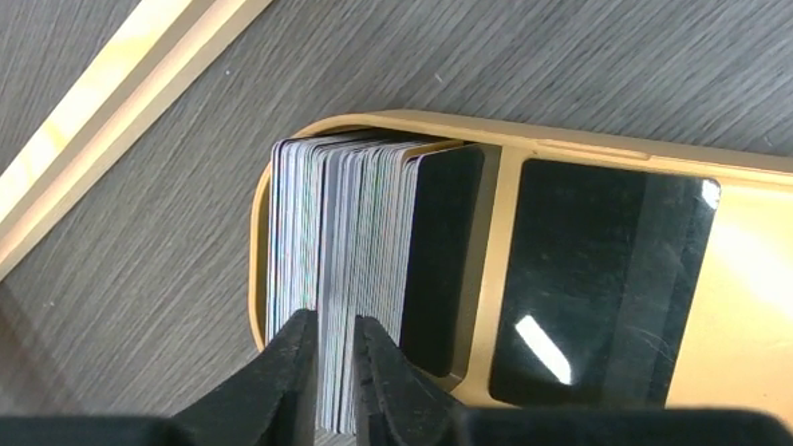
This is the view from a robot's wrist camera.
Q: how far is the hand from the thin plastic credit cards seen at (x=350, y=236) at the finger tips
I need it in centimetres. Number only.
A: 2.3
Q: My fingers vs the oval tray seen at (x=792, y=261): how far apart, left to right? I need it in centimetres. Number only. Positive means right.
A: +12.7
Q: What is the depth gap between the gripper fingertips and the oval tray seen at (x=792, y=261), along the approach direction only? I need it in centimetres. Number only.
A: 1.7
